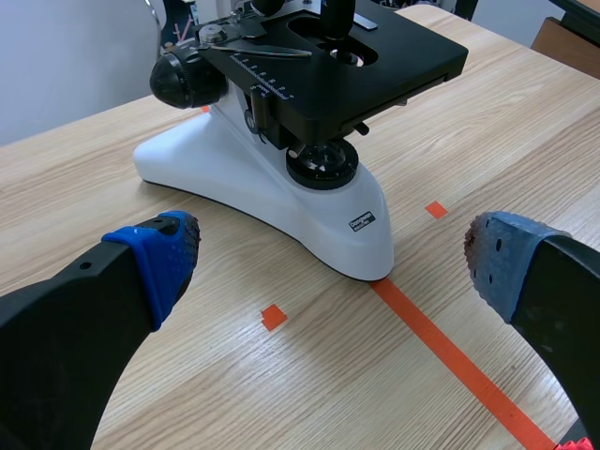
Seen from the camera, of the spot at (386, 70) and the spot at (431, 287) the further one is the spot at (431, 287).
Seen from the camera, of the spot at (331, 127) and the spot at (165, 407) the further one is the spot at (165, 407).
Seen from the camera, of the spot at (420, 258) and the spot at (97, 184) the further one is the spot at (97, 184).
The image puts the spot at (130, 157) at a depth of 45.2 centimeters.
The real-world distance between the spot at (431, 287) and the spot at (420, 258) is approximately 3.3 centimeters.
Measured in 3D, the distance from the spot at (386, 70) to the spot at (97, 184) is 35.2 centimeters.
